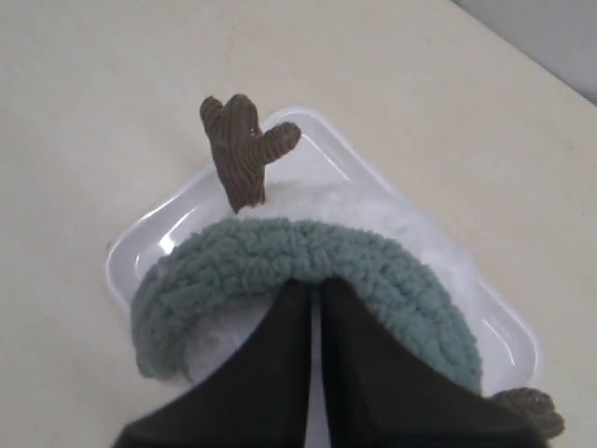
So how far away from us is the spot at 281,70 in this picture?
The camera is 0.372 m from the spot at 281,70.
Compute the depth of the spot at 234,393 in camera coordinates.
Looks like 0.066 m.
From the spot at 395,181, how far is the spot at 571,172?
Best guess: 0.143 m.
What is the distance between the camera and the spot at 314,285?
0.119 m or so.
